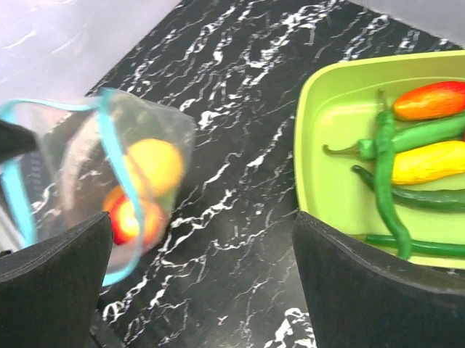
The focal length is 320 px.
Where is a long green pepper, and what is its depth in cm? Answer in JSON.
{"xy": [385, 119], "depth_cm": 44.1}
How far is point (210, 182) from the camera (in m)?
0.522
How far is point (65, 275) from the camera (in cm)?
9.9
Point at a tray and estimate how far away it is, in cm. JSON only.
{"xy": [336, 112], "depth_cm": 50.6}
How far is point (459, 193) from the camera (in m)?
0.399
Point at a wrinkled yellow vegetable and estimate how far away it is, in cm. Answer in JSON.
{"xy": [445, 159], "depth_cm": 40.4}
